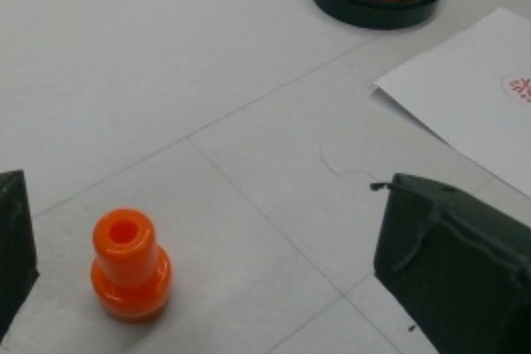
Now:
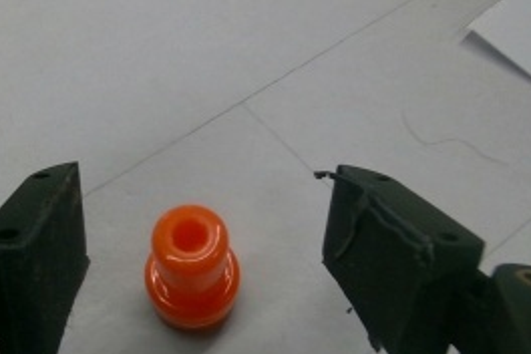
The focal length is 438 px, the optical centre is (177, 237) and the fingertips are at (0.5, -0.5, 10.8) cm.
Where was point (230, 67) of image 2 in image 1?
[179, 108]
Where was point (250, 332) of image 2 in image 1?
[181, 324]
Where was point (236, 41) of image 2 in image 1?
[186, 87]
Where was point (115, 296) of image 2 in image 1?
[67, 293]
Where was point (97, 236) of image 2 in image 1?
[54, 243]
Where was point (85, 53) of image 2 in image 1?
[56, 92]
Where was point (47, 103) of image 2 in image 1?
[20, 133]
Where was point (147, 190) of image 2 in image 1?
[101, 206]
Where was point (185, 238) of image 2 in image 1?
[119, 233]
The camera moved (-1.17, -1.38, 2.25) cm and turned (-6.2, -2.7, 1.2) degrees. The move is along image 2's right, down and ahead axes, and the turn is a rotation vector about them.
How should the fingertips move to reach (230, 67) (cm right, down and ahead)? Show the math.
Same point in image 1: (179, 108)
Lens distortion: small
Corrected for the turn = (179, 108) rotated by (6.2, 2.7, -1.2) degrees = (197, 54)
Shift in x = 197 − 230 = -33 px
Pixels from centre = 197 − 177 = 20 px
Depth = (focal length × move right − pixels from centre × move ahead) / shift = (438 × (-1.17) − 20 × 2.25) / (-33) = (-512.46 − 45) / (-33) = -557.46 / (-33) = 16.9 cm
Right of the camera = (x − centre x) × depth / focal length = (230 − 177) × 16.9 / 438 = 2.0 cm
Down from the camera = (y − centre y) × depth / focal length = (67 − 237) × 16.9 / 438 = -6.6 cm
Offset = (right, down, depth) − fingertips = (2.0, -6.6, 16.9) − (0.5, -0.5, 10.8) = (1.5, -6.1, 6.1) cm
Is that point where the fingertips would close? no
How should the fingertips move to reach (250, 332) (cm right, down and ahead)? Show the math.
Same point in image 1: (181, 324)
Lens distortion: small
Corrected for the turn = (181, 324) rotated by (6.2, 2.7, -1.2) degrees = (203, 275)
Shift in y = 275 − 332 = -57 px
Pixels from centre = 275 − 237 = 38 px
Depth = (focal length × move down − pixels from centre × move ahead) / shift = (438 × (-1.38) − 38 × 2.25) / (-57) = (-604.44 − 85.5) / (-57) = -689.94 / (-57) = 12.1 cm
Right of the camera = (x − centre x) × depth / focal length = (250 − 177) × 12.1 / 438 = 2.0 cm
Down from the camera = (y − centre y) × depth / focal length = (332 − 237) × 12.1 / 438 = 2.6 cm
Offset = (right, down, depth) − fingertips = (2.0, 2.6, 12.1) − (0.5, -0.5, 10.8) = (1.5, 3.1, 1.3) cm
Is that point where the fingertips would close? no
